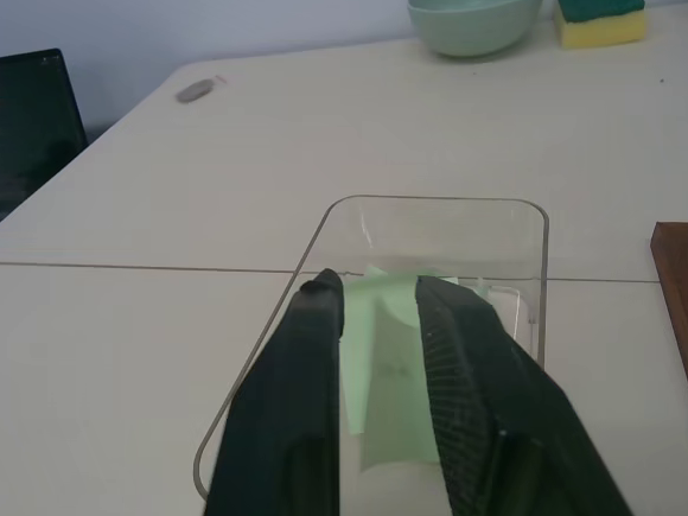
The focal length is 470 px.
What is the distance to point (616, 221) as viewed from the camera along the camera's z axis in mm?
261

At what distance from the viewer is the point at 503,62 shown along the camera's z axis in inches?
18.32

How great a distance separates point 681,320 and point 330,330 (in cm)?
19.4

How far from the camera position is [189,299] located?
0.291m

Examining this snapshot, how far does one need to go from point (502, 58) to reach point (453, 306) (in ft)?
1.541

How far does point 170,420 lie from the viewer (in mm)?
222

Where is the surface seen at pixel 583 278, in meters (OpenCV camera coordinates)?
(0.121, 0.010, 0.236)

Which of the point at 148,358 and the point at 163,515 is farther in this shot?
the point at 148,358

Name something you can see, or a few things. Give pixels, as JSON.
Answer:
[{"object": "green note", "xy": [390, 361]}]

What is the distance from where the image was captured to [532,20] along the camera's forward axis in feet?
1.546

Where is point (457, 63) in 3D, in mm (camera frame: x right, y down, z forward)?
(119, -205, 485)

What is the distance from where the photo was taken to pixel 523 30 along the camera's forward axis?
18.61 inches

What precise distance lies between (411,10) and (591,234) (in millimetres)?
329

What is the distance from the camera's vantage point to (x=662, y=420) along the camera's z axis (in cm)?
17.4

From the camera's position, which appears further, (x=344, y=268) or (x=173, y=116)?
(x=173, y=116)

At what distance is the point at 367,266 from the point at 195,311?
0.353 ft

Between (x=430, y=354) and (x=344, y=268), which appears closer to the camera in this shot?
(x=430, y=354)

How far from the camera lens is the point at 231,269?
304mm
